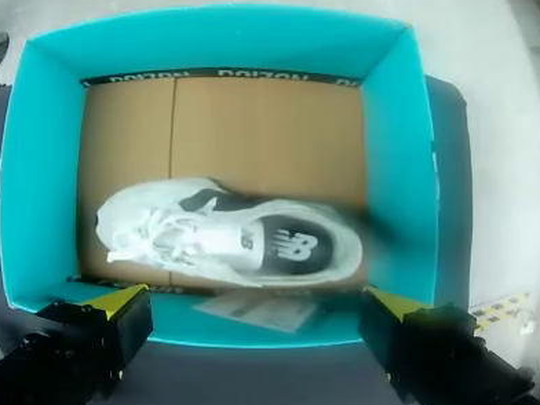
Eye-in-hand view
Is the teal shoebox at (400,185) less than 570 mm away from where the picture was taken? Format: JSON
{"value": true}
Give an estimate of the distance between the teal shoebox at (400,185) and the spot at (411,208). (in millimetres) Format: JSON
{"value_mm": 31}
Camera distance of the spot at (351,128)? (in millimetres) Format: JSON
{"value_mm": 362}
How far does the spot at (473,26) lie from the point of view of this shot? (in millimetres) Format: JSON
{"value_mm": 395}
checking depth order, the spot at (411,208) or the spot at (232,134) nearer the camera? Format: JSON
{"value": "spot at (411,208)"}
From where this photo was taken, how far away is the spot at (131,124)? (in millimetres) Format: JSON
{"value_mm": 343}
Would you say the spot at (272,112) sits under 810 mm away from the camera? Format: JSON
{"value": true}
